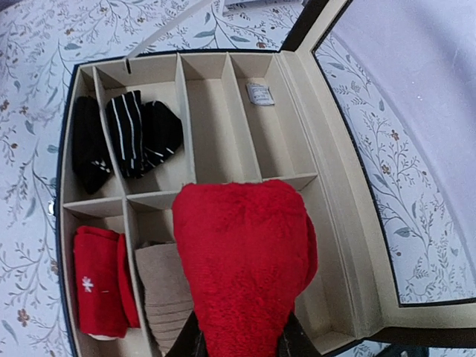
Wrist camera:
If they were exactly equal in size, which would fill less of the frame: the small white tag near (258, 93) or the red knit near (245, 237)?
the small white tag
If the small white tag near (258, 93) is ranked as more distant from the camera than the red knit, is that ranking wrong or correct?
correct
